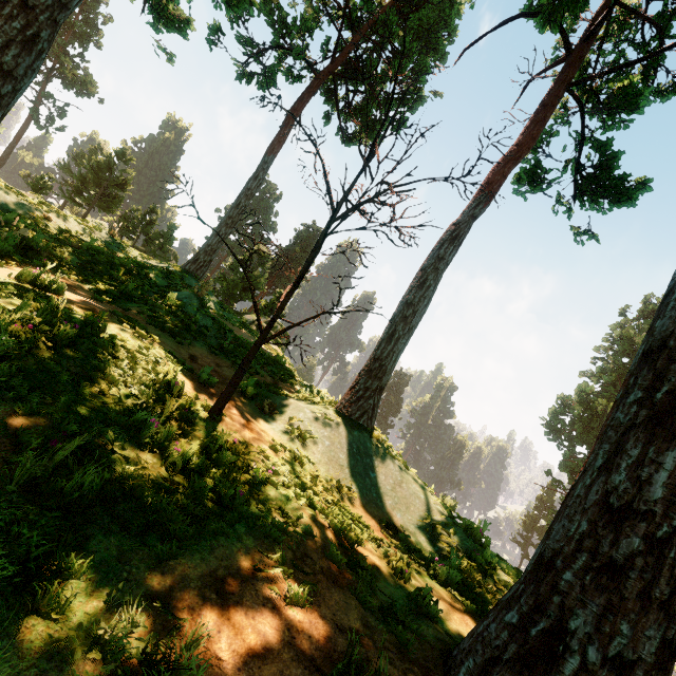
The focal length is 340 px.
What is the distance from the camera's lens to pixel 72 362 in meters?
4.54

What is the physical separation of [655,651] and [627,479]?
1298mm

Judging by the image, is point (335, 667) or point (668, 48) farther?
point (668, 48)

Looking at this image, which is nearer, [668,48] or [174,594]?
[174,594]

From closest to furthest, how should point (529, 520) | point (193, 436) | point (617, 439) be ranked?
point (617, 439) < point (193, 436) < point (529, 520)

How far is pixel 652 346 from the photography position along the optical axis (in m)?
3.66

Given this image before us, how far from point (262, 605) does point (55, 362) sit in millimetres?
3720

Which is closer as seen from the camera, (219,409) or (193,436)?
(193,436)

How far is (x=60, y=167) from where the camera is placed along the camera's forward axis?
43906 mm

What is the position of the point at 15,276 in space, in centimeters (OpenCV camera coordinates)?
(-566, -108, 593)

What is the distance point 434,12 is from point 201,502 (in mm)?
30035

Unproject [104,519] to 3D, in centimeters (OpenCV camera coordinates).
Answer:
(-211, 163, 304)

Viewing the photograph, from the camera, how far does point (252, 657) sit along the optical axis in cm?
266

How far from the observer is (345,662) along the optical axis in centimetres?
270

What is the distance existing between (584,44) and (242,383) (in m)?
15.4

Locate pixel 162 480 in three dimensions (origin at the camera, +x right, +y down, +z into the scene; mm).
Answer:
(-2055, 1660, 3949)

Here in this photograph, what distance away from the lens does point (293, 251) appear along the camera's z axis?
53.4 metres

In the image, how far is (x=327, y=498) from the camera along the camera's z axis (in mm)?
5820

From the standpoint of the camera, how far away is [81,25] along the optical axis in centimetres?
4262

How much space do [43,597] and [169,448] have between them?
214 centimetres

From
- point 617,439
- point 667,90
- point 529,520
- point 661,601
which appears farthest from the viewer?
point 529,520

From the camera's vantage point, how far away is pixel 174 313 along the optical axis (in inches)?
395

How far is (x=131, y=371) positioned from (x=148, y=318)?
3941mm
